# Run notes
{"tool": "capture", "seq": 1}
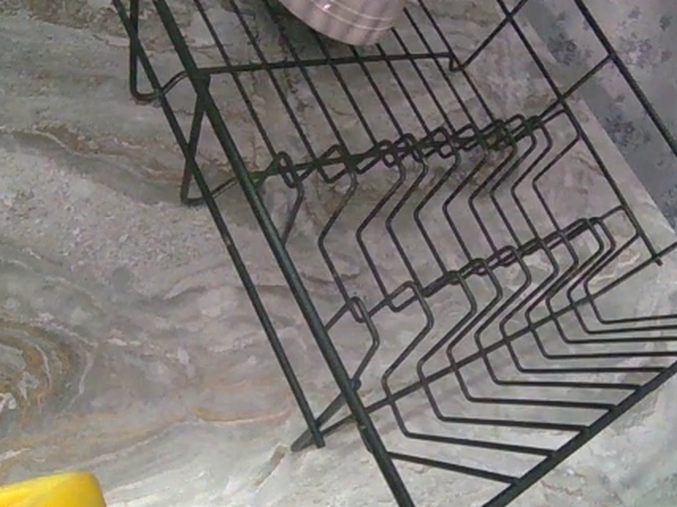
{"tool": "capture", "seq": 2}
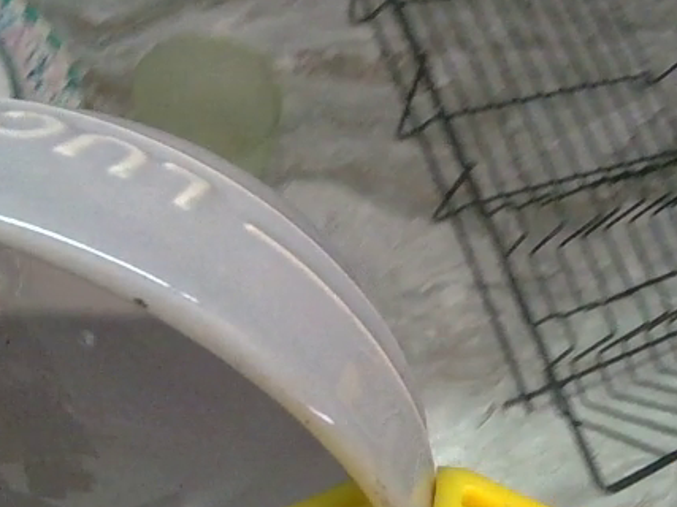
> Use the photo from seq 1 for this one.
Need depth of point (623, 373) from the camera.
About 446 millimeters
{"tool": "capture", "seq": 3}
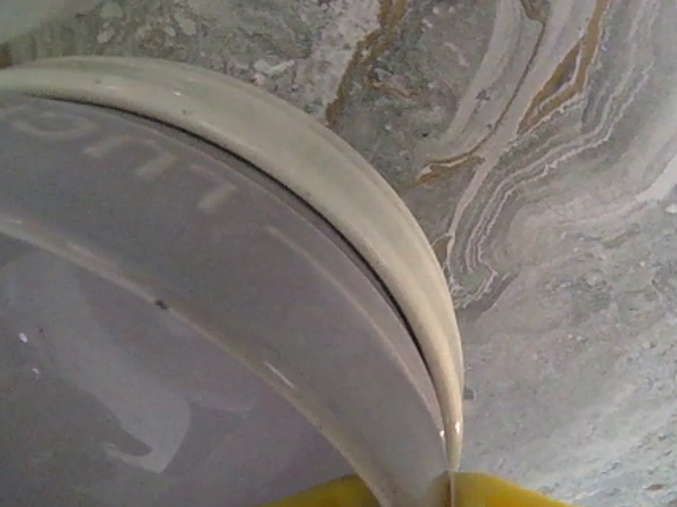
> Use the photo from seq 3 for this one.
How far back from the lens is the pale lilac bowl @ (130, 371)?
About 132 millimeters
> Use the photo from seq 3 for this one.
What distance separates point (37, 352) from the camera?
About 129 millimeters
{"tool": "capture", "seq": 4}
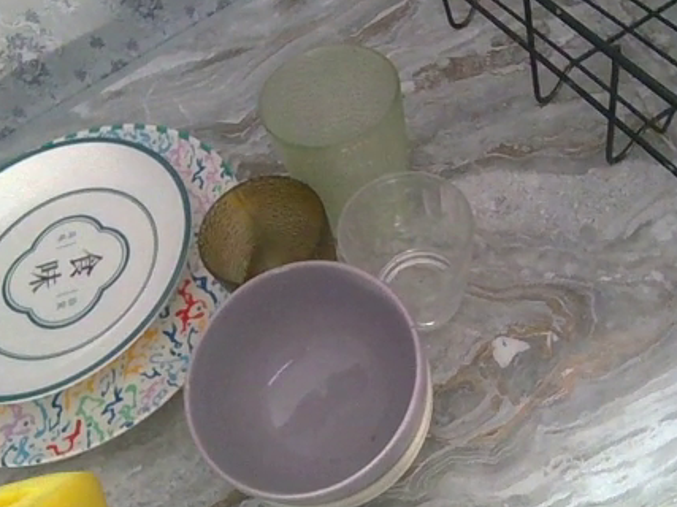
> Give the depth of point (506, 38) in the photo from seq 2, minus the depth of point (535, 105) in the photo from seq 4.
107 millimeters
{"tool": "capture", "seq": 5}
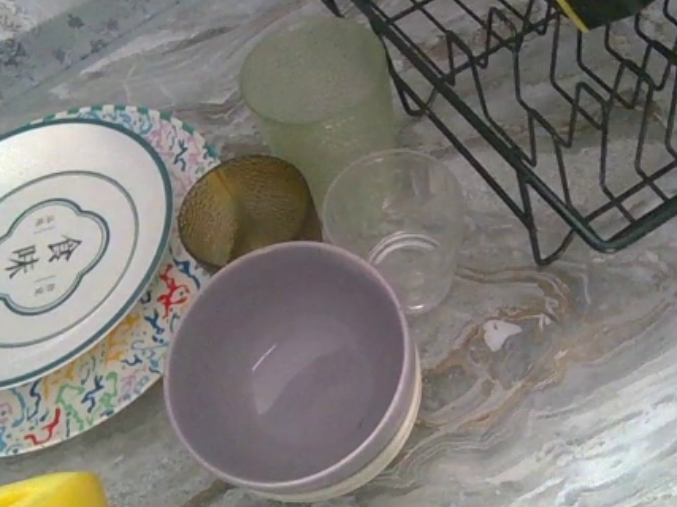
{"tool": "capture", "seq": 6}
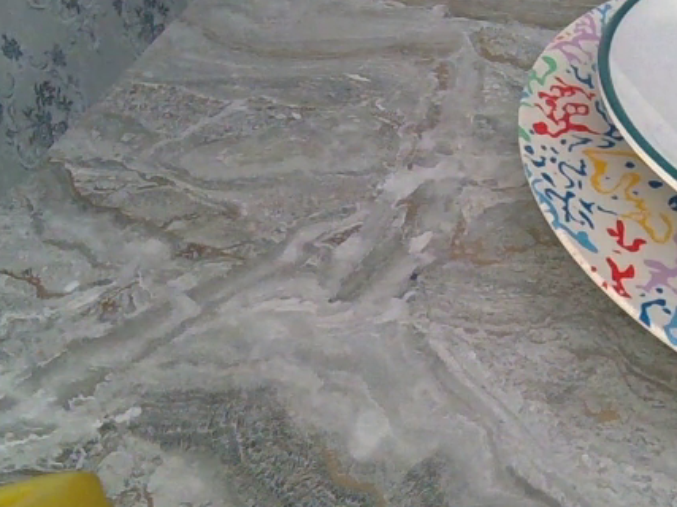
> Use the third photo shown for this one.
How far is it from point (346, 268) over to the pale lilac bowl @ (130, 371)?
About 74 millimeters
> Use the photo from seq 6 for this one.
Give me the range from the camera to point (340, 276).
About 216 millimeters
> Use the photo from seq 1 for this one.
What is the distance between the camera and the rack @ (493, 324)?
About 425 millimeters
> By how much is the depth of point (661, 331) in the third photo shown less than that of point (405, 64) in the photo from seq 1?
365 millimeters
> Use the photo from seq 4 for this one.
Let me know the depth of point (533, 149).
About 435 millimeters
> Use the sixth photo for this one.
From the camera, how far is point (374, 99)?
About 287 millimeters
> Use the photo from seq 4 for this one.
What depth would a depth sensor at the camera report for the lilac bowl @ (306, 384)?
About 342 millimeters
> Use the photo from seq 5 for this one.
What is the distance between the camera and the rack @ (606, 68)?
About 436 millimeters
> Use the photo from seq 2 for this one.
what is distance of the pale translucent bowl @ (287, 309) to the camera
About 63 millimeters
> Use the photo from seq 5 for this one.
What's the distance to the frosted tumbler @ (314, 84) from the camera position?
About 327 millimeters
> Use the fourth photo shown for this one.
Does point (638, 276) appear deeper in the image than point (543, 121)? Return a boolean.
False
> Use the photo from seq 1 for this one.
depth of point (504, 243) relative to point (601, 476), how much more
About 64 millimeters
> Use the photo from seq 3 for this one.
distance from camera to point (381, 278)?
About 85 millimeters
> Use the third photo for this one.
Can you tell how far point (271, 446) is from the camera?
About 132 millimeters
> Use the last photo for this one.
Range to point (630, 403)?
About 167 millimeters
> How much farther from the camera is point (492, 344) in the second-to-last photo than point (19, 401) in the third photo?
223 millimeters
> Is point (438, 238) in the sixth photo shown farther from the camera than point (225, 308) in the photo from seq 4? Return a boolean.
False
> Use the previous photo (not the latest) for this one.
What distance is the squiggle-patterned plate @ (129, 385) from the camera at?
About 370 millimeters
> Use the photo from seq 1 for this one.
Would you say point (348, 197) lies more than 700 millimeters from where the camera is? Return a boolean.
False
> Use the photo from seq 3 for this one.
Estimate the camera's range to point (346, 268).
About 77 millimeters
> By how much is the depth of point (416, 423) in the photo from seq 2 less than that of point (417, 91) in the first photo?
425 millimeters
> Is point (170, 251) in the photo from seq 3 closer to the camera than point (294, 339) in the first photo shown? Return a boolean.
True
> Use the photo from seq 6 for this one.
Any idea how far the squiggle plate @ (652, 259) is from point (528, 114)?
About 74 millimeters
